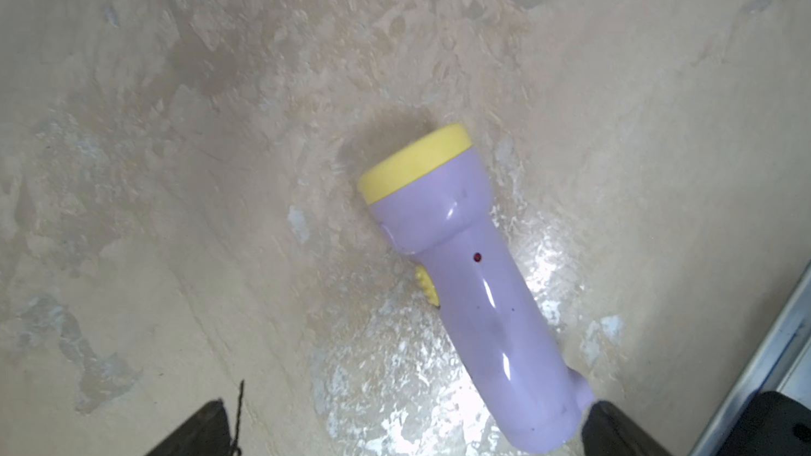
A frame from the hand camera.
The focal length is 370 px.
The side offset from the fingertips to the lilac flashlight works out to 0.7 inches right.
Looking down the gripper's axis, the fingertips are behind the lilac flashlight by 1.8 inches.
